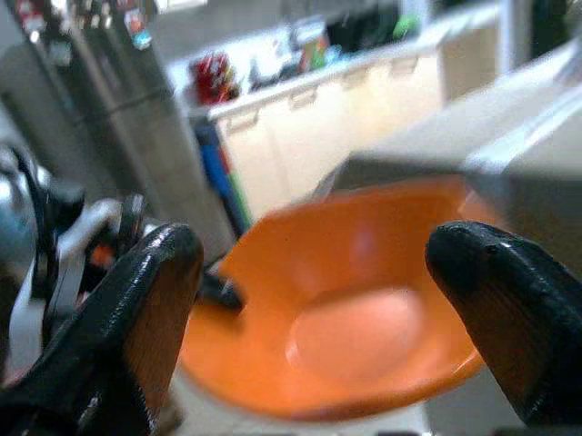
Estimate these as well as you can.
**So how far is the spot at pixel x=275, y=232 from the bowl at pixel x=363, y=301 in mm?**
95 mm

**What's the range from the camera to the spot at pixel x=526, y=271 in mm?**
68 mm

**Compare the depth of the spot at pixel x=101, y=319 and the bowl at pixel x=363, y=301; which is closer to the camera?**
The spot at pixel x=101, y=319

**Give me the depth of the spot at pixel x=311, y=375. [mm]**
245 mm

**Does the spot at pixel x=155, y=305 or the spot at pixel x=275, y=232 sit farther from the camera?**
The spot at pixel x=275, y=232

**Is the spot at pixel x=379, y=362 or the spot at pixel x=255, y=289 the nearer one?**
The spot at pixel x=379, y=362

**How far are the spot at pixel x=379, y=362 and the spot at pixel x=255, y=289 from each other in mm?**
110 mm

